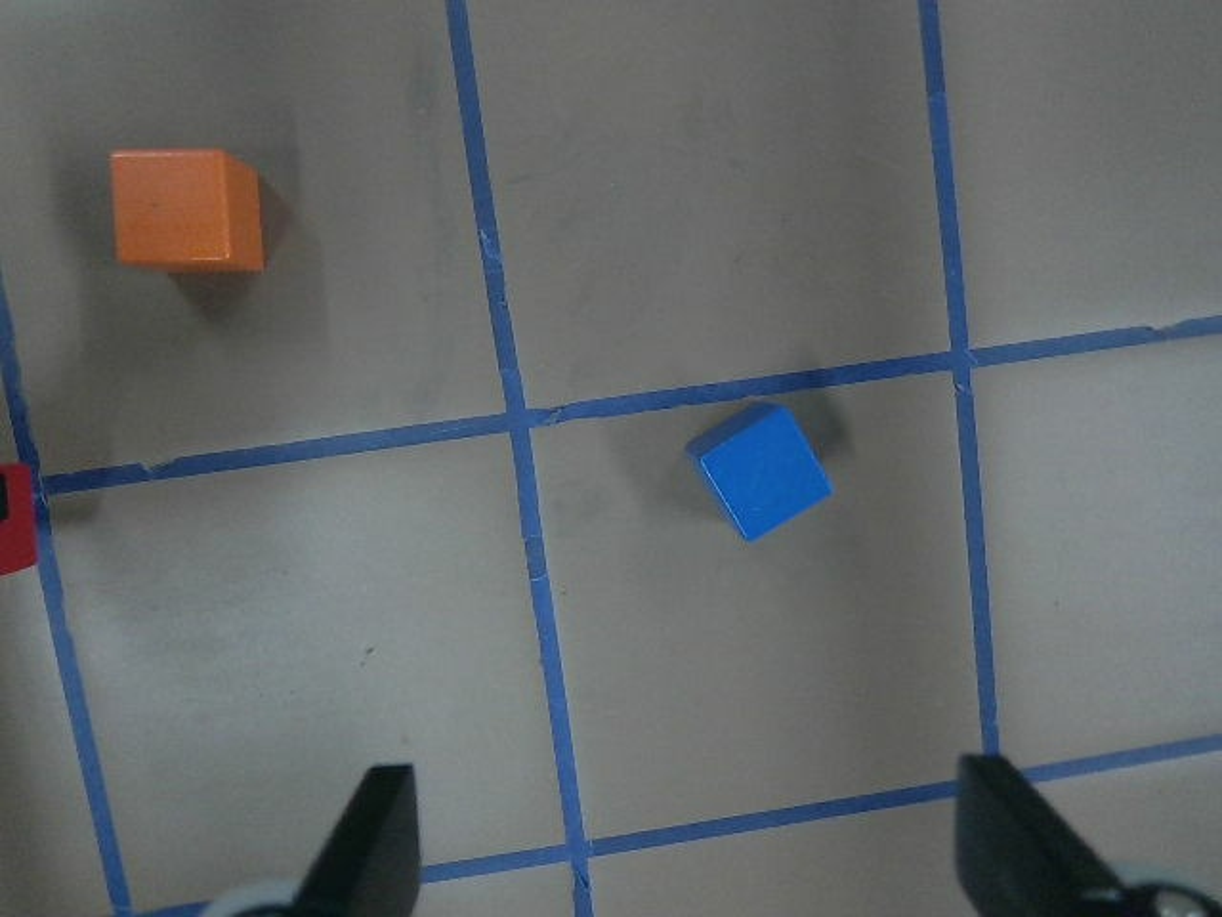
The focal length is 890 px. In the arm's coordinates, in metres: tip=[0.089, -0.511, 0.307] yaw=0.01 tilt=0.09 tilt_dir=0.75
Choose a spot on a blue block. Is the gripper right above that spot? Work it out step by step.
Blue block: at (757, 459)
Where the gripper would land: (599, 541)
Offset right in the image ~ 0.073 m
Offset up in the image ~ 0.044 m
Image right, in the arm's axes = (cos(yaw), sin(yaw)) = (cos(0.01), sin(0.01)) = (1.000, 0.010)
Image up, in the arm's axes = (-sin(yaw), cos(yaw)) = (-0.010, 1.000)
Move = offset right * image right + offset up * image up = 0.073 * (1.000, 0.010) + 0.044 * (-0.010, 1.000) = (0.073, 0.045) m
New position = tip + move = (0.089, -0.511) + (0.073, 0.045) = (0.162, -0.466) m
Length of the move = sqrt(0.073**2 + 0.045**2) = 0.086 m
Lined up (within 0.02 m)? 0.086 >= 0.02, so no
